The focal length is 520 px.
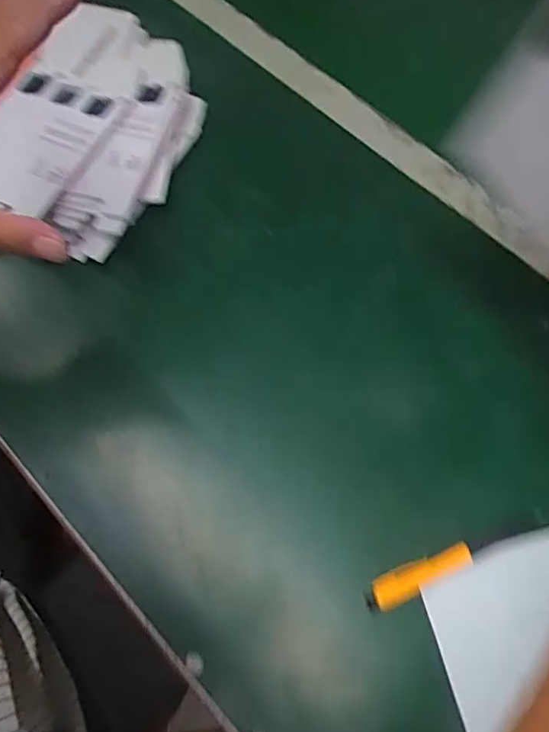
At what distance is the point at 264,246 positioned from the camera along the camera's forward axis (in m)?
0.44

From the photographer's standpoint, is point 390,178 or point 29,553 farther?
point 29,553

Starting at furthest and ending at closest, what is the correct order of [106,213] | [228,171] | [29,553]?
[29,553], [228,171], [106,213]

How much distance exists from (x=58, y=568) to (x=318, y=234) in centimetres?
51.1

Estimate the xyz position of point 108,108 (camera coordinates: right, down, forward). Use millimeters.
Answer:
(-139, -214, 453)

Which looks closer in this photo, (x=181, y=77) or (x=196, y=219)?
(x=196, y=219)

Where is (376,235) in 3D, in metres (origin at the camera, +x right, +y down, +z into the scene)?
(0.080, -0.102, 0.424)

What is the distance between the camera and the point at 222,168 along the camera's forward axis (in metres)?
0.47

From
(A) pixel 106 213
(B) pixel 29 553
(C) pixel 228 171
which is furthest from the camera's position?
(B) pixel 29 553

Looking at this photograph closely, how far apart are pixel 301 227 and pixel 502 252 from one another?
163 millimetres

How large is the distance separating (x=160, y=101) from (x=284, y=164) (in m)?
0.12

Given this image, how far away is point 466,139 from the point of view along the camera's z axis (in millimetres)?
316

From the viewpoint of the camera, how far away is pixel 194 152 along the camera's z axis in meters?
0.47

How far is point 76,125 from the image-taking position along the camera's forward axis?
0.45 meters

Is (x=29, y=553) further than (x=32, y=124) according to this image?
Yes

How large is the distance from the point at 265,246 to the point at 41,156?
0.636 ft

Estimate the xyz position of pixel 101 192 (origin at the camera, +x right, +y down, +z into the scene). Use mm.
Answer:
(-137, -136, 423)

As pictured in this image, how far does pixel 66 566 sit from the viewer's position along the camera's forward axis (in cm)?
63.4

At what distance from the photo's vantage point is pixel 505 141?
12.27 inches

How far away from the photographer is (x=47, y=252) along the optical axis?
266 mm

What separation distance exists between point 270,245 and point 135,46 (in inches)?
9.40

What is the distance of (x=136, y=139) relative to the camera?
17.61 inches

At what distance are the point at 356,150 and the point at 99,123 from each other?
22.2cm
